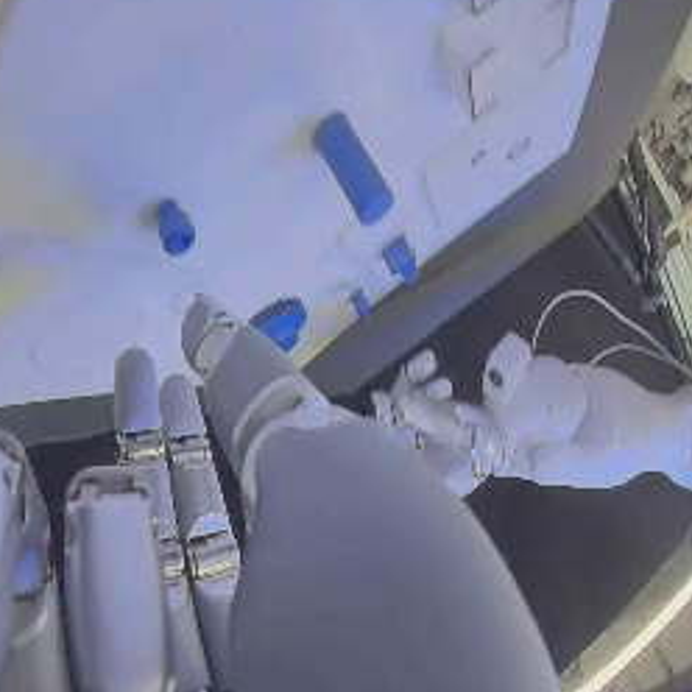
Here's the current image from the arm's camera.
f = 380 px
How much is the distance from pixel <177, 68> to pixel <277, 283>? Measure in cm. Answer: Approx. 16.6 cm
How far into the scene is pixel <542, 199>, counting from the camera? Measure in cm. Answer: Approx. 47.4 cm
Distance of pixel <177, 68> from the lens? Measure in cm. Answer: Approx. 11.1 cm
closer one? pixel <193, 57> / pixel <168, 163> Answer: Pixel <193, 57>
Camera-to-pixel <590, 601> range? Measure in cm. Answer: Approx. 89.6 cm
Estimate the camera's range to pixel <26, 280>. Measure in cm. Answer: Approx. 12.3 cm
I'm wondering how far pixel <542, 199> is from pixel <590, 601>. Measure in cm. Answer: Approx. 96.2 cm
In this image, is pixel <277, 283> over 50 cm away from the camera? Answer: No
